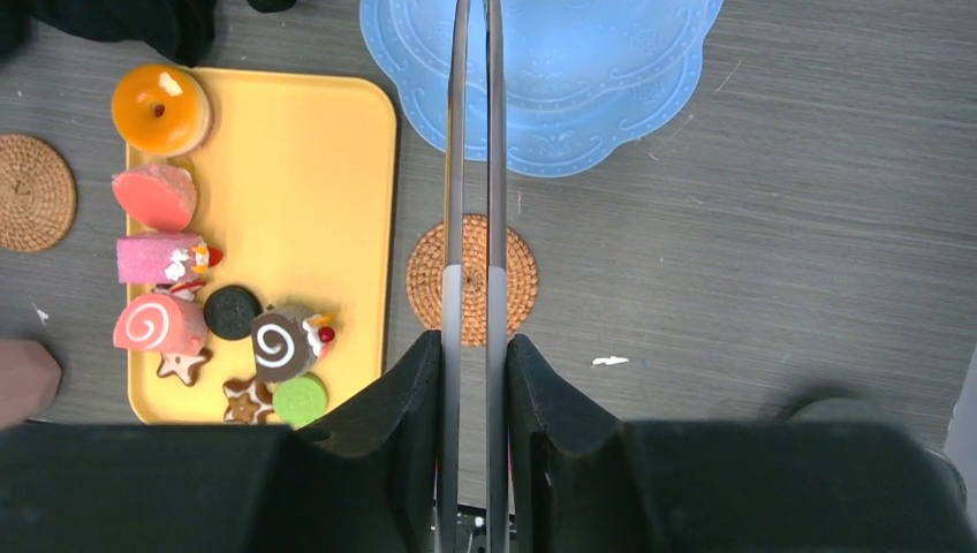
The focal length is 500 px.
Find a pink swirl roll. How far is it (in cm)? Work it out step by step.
Location: (150, 324)
Endpoints: (158, 351), (163, 294)
Size in the image = sqrt((163 - 158)**2 + (351 - 294)**2) = 57 px
Real size ~ 4.5 cm
Distance = focal length * real size / size in the image = 500 * 4.5 / 57 = 39.5 cm
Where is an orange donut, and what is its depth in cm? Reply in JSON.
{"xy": [161, 108], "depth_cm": 37.9}
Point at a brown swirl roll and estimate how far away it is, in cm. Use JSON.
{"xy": [280, 343], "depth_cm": 38.9}
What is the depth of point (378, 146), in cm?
39.8
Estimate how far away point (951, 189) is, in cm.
37.9
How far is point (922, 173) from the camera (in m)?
0.378
